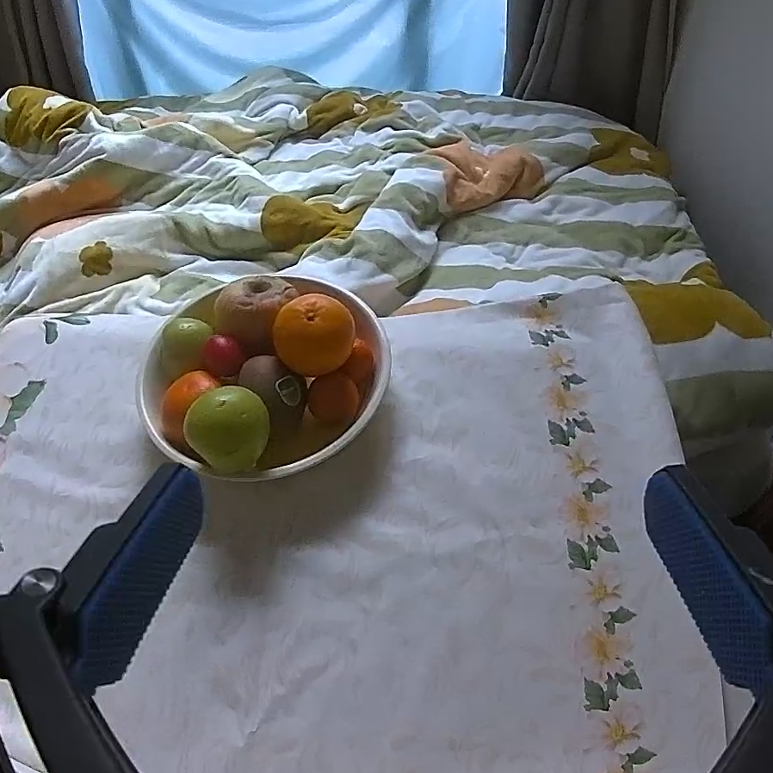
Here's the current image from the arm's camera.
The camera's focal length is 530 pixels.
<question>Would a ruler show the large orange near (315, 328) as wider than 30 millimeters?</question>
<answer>yes</answer>
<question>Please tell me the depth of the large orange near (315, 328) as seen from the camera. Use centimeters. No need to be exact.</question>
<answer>Depth: 36 centimeters.</answer>
